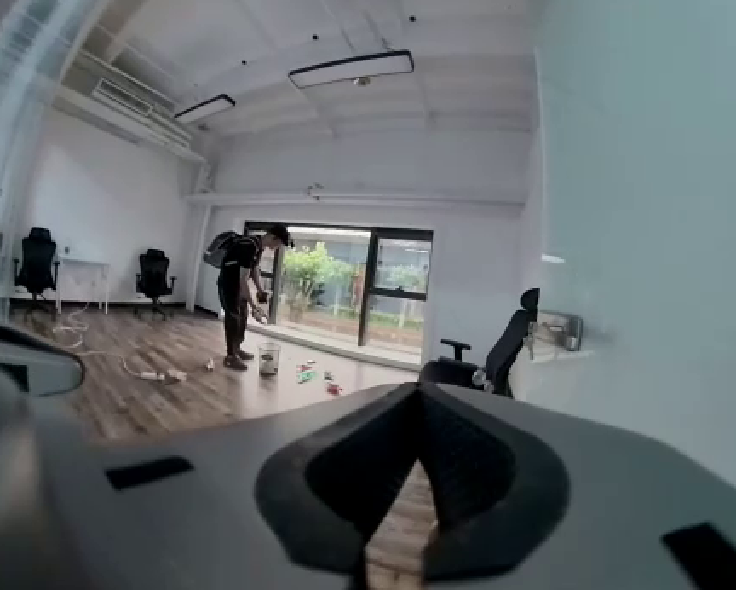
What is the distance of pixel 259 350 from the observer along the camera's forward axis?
2593mm

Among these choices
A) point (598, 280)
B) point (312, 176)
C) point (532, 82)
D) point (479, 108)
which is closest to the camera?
point (598, 280)

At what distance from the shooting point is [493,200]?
93.78 inches

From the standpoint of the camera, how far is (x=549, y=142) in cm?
55.1

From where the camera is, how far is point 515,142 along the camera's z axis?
2416 mm

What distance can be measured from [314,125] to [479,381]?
13.111 ft

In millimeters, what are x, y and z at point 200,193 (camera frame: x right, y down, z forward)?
(-3203, -1769, 4279)

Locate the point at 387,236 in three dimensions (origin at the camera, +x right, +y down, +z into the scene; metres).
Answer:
(0.261, -0.813, 3.484)

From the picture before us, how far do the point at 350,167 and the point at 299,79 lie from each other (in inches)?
57.26

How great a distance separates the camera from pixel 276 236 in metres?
2.65

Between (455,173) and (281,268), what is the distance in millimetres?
3145

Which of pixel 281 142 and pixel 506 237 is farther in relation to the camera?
pixel 281 142

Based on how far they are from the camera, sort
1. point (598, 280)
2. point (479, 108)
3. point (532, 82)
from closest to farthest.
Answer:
point (598, 280)
point (532, 82)
point (479, 108)

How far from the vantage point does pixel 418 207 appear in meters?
3.02

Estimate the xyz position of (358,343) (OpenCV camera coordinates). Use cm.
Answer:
(-14.2, 70.3, 375.7)

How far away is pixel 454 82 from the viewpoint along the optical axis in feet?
6.97

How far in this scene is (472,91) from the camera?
85.36 inches

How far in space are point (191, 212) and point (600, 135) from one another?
5837 millimetres

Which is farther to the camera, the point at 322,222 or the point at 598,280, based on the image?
the point at 322,222

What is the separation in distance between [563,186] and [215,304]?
5084 millimetres

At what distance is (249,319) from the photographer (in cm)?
435.8

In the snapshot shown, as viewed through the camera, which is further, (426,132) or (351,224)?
(351,224)

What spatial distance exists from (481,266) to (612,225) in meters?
2.60
